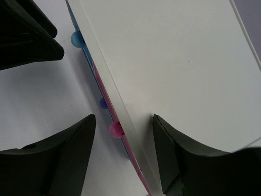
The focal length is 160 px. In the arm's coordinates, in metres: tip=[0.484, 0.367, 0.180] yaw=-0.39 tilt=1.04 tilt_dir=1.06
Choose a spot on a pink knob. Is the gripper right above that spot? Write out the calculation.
Pink knob: at (115, 129)
Going straight down, the gripper lands at: (123, 118)
Offset right in the image ≈ -0.003 m
Offset up in the image ≈ -0.011 m
Image right, in the arm's axes = (cos(yaw), sin(yaw)) = (cos(-0.39), sin(-0.39)) = (0.925, -0.380)
Image up, in the arm's axes = (-sin(yaw), cos(yaw)) = (0.380, 0.925)
Move = offset right · image right + offset up · image up = -0.003 · (0.925, -0.380) + (-0.011) · (0.380, 0.925) = (-0.007, -0.009) m
New position = tip + move = (0.484, 0.367) + (-0.007, -0.009) = (0.477, 0.358) m
Distance to move = √((-0.007)² + (-0.009)²) = 0.011 m
Lined up (within 0.02 m)? 0.011 < 0.02, so yes
